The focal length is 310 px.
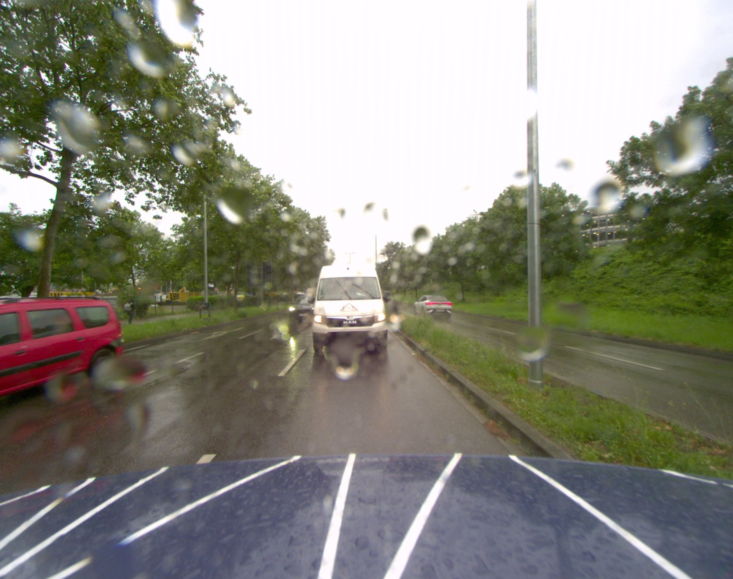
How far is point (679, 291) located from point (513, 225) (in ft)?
32.8

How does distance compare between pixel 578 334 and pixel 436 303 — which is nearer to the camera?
pixel 578 334

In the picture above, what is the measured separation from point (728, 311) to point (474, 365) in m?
16.6

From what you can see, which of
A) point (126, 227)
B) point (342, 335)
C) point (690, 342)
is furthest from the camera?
point (126, 227)

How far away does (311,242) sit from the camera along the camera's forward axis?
47035 millimetres

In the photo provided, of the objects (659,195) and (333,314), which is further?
(659,195)

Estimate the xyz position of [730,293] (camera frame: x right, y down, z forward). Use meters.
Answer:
(17.84, 0.21, 16.28)

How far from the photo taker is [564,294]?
94.8 feet

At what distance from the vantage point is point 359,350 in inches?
354

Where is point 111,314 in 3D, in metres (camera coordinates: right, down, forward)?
(-5.53, 0.54, 6.49)

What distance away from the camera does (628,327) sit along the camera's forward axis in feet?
46.9

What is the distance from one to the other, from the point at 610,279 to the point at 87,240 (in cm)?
3371

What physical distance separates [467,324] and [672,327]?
8160 mm

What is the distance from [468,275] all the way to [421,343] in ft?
102

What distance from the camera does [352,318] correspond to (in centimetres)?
780

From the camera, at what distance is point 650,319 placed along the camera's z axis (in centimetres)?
1576

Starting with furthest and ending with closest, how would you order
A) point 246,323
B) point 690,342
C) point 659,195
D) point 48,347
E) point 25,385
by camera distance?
1. point 246,323
2. point 659,195
3. point 690,342
4. point 48,347
5. point 25,385

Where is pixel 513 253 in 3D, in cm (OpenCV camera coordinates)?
(1033, -253, 2281)

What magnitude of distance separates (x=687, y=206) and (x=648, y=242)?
1.64 meters

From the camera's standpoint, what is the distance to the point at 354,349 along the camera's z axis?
7598mm

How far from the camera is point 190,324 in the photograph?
16.0m

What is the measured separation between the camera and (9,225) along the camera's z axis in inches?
824

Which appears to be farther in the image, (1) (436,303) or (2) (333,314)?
(1) (436,303)
